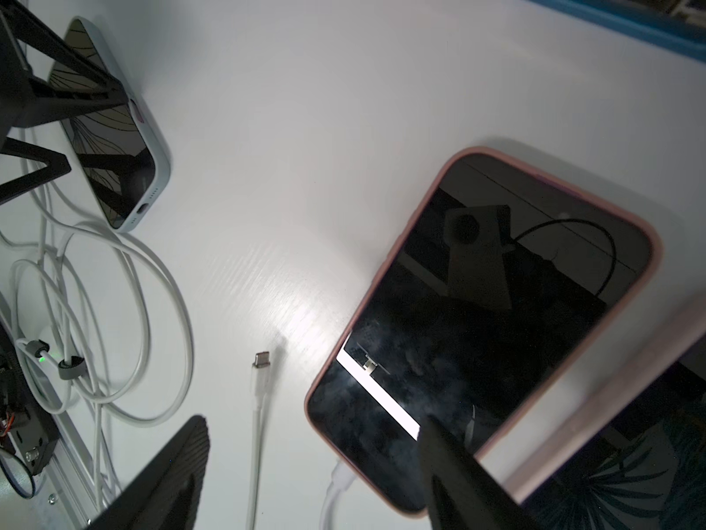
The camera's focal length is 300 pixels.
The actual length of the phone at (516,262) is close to 14.9 cm.
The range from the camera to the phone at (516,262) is 11.3 cm.
